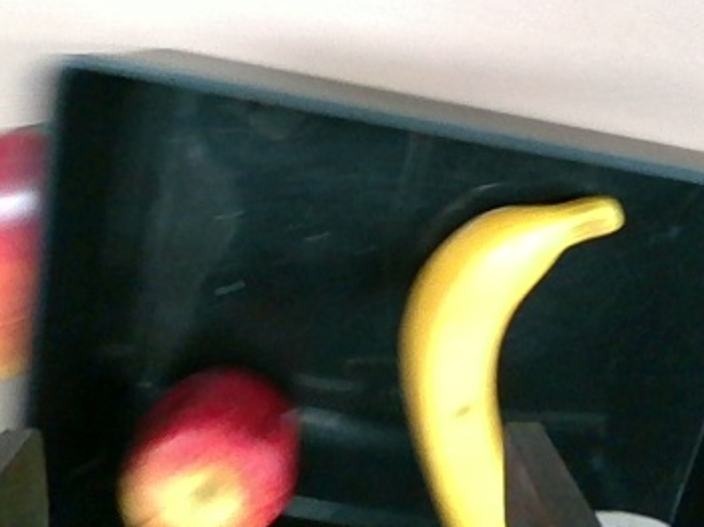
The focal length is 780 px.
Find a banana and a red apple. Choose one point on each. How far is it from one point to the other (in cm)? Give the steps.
Banana: pixel (467, 292), depth: about 33.4 cm
Red apple: pixel (212, 461), depth: about 32.3 cm
Difference across the image: about 12.8 cm
Depth difference = 33.4 - 32.3 = 1.1 cm
Total distance = sqrt(difference across the image^2 + depth difference^2) = sqrt(12.8^2 + 1.1^2) = 12.8 cm
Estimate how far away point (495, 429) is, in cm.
35.2
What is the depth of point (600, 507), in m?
0.407
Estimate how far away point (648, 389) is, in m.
0.389
